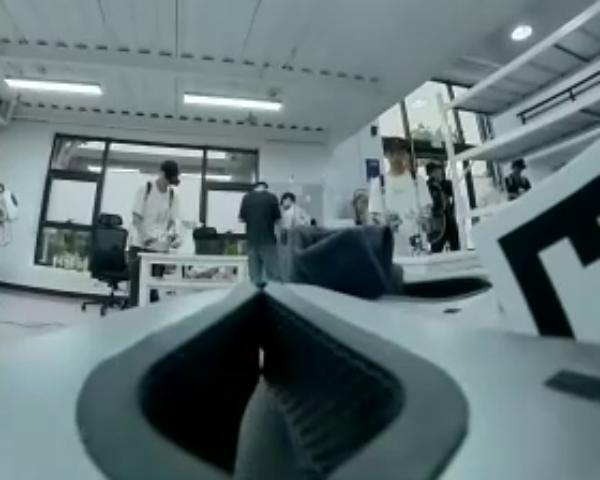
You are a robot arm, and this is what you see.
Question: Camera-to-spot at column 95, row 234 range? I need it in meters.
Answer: It's roughly 3.79 m from the lens.

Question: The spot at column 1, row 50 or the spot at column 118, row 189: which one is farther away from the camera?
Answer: Farther: the spot at column 118, row 189

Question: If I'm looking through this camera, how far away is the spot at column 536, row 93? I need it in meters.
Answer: Estimated at 2.10 m.

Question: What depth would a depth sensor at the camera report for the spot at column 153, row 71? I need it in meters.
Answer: It's 2.88 m away.

